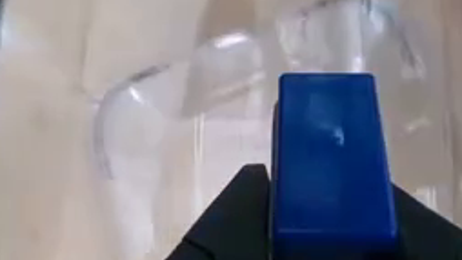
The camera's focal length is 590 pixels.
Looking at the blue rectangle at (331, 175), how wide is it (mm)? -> 16
